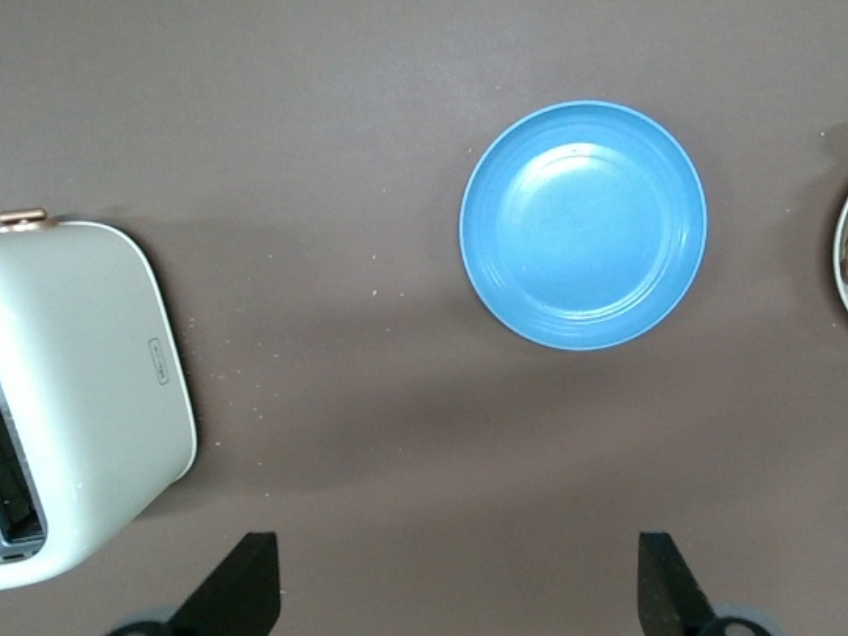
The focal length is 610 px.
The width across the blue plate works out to 19.8cm.
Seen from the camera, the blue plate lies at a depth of 50.2cm.
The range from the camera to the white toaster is 39.4cm.
